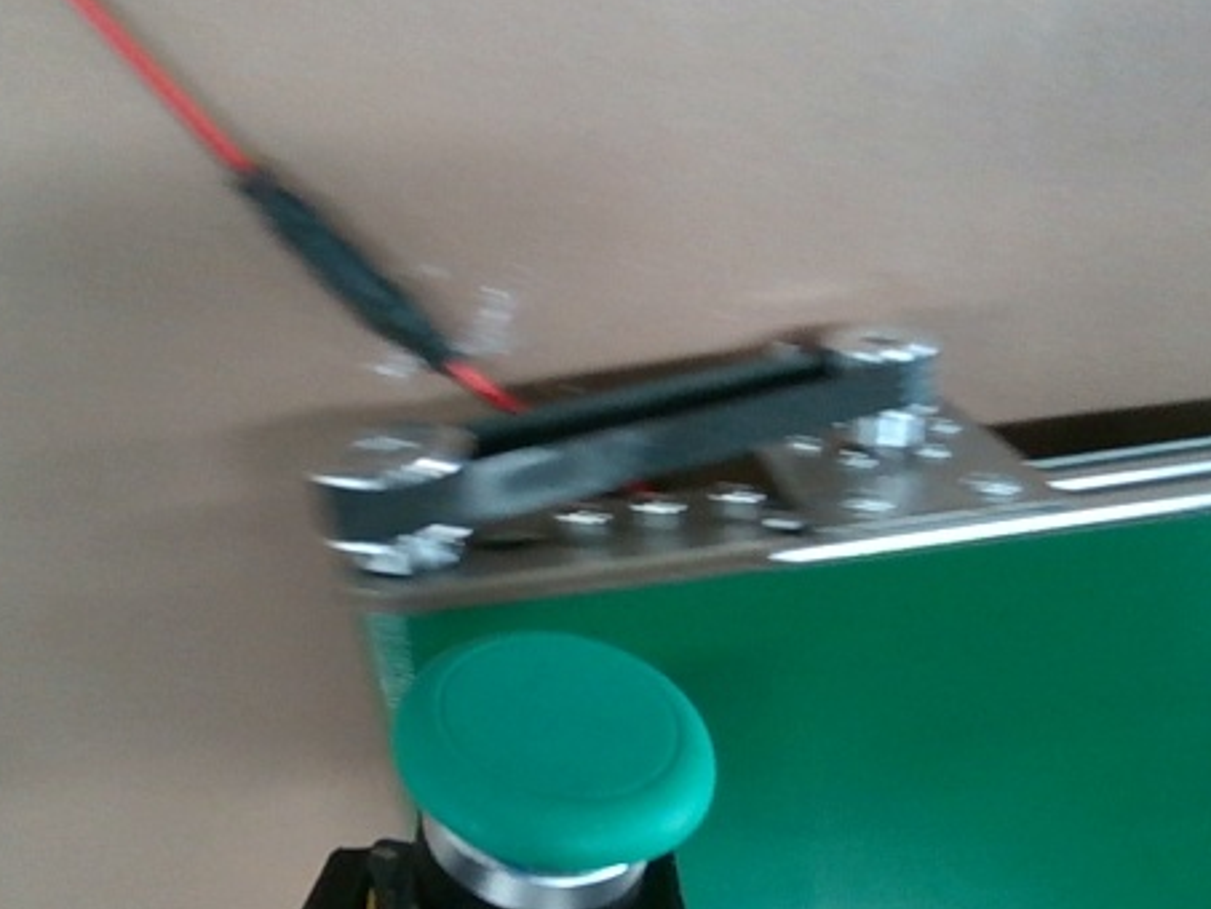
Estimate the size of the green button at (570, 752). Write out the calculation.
Actual size ≈ 3.9 cm
Edges: (394, 752), (712, 752)
Size in the image = 712 − 394 = 318 px
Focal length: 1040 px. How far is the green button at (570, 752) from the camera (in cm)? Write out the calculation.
Distance from the camera = focal length × actual size ÷ size in the image = 1040 × 3.9 ÷ 318 = 12.8 cm
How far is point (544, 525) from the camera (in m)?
0.20
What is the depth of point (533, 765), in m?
0.12
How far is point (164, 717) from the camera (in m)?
0.27
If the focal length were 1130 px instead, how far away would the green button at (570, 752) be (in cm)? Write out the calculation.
Distance from the camera = focal length × actual size ÷ size in the image = 1130 × 3.9 ÷ 318 = 13.9 cm
